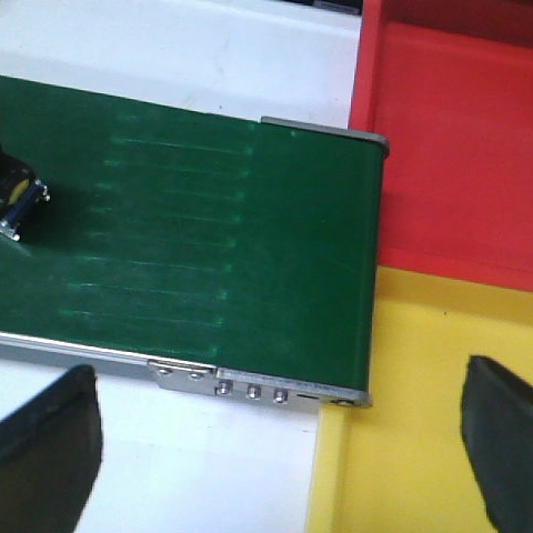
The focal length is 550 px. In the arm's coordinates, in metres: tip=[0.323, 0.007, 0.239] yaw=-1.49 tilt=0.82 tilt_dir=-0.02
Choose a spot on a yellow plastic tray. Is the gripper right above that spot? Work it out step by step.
Yellow plastic tray: pixel (391, 466)
Going straight down, the gripper lands at: (255, 481)
Offset right in the image ~ 0.080 m
Offset up in the image ~ 0.007 m
Image right, in the arm's axes = (cos(yaw), sin(yaw)) = (cos(-1.49), sin(-1.49)) = (0.081, -0.997)
Image up, in the arm's axes = (-sin(yaw), cos(yaw)) = (0.997, 0.081)
Move = offset right * image right + offset up * image up = 0.080 * (0.081, -0.997) + 0.007 * (0.997, 0.081) = (0.013, -0.079) m
Target = tip + move = (0.323, 0.007) + (0.013, -0.079) = (0.336, -0.072) m
Distance to move = sqrt(0.013**2 + (-0.079)**2) = 0.080 m
Lined up (within 0.02 m)? 0.080 >= 0.02, so no
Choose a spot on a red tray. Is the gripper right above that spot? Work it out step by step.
Red tray: pixel (502, 100)
Going straight down, the gripper lands at: (255, 481)
Offset right in the image ~ 0.197 m
Offset up in the image ~ 0.279 m
Image right, in the arm's axes = (cos(yaw), sin(yaw)) = (cos(-1.49), sin(-1.49)) = (0.081, -0.997)
Image up, in the arm's axes = (-sin(yaw), cos(yaw)) = (0.997, 0.081)
Move = offset right * image right + offset up * image up = 0.197 * (0.081, -0.997) + 0.279 * (0.997, 0.081) = (0.294, -0.174) m
Target = tip + move = (0.323, 0.007) + (0.294, -0.174) = (0.617, -0.167) m
Distance to move = sqrt(0.294**2 + (-0.174)**2) = 0.342 m
Lined up (within 0.02 m)? 0.342 >= 0.02, so no
